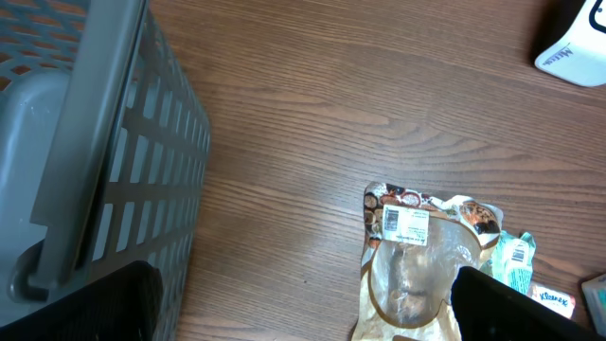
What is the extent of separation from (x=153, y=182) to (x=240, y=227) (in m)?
0.195

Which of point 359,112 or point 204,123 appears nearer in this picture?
point 204,123

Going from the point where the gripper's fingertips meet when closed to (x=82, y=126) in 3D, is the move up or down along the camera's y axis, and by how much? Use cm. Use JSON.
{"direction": "up", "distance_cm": 4.9}

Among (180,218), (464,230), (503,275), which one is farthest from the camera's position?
(503,275)

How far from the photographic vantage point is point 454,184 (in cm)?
38.0

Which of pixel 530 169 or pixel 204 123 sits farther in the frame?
pixel 530 169

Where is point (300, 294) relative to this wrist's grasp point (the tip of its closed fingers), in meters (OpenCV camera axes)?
(-0.004, 0.112, 0.271)

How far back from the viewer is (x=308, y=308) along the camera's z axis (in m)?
0.365

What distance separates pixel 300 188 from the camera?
1.235 feet

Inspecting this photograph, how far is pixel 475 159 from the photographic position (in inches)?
15.08

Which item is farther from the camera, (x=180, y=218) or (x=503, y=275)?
(x=503, y=275)

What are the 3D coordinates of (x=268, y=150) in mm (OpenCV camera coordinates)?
(-44, -27, 380)

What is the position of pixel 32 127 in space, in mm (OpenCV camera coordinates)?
(-314, -51, 352)

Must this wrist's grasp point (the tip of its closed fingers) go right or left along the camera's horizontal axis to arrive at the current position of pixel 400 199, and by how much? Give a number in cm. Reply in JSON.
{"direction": "right", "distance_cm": 11.1}

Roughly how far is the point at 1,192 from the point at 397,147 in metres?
0.460

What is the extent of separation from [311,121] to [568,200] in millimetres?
336

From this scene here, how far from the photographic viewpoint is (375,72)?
0.390 metres

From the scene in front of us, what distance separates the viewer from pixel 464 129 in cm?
38.6

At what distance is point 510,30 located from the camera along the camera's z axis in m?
0.398

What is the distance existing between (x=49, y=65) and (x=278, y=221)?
31.3 cm

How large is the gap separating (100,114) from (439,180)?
36.5 centimetres

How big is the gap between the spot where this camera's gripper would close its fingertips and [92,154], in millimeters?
82

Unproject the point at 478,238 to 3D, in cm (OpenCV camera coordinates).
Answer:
(18.3, 7.0, 32.1)

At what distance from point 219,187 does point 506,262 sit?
0.347 meters

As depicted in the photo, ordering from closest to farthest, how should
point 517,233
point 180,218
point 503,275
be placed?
point 180,218, point 503,275, point 517,233

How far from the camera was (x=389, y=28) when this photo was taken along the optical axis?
39.6 cm

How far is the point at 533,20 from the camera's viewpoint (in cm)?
40.0
